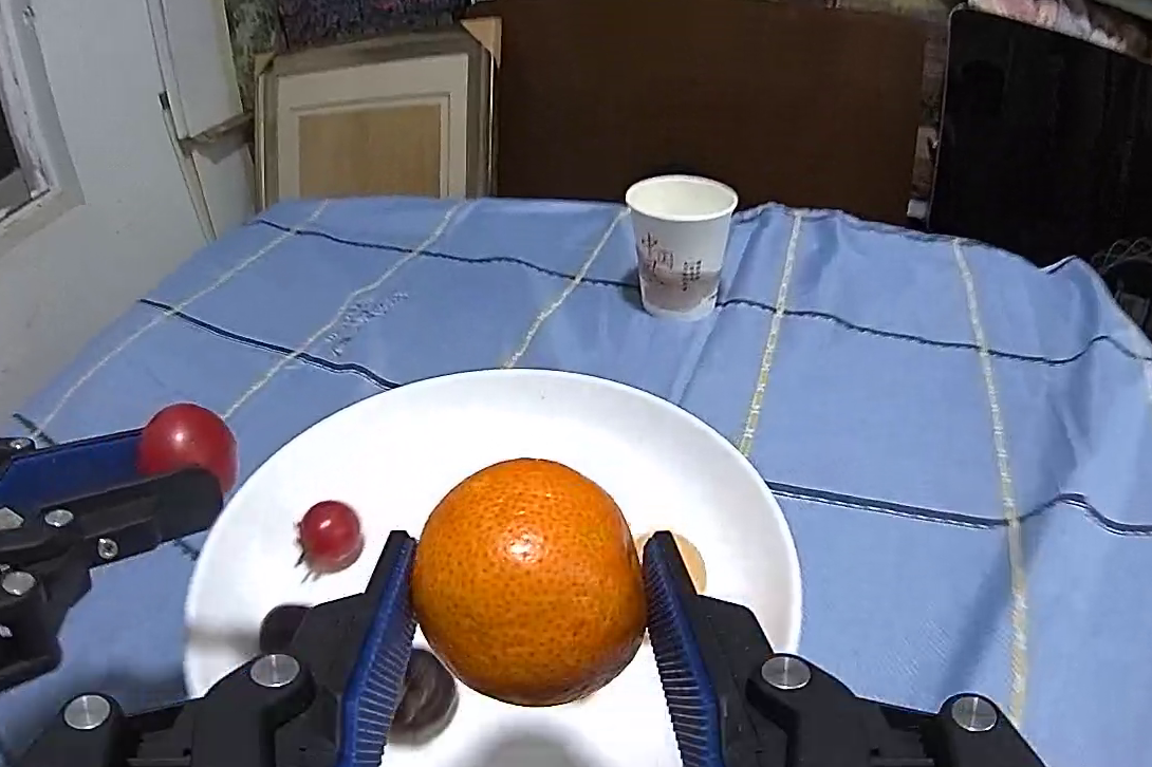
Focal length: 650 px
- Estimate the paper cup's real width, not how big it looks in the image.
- Roughly 0.062m.
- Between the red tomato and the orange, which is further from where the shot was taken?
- The red tomato.
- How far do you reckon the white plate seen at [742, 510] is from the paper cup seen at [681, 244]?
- Roughly 0.191m.
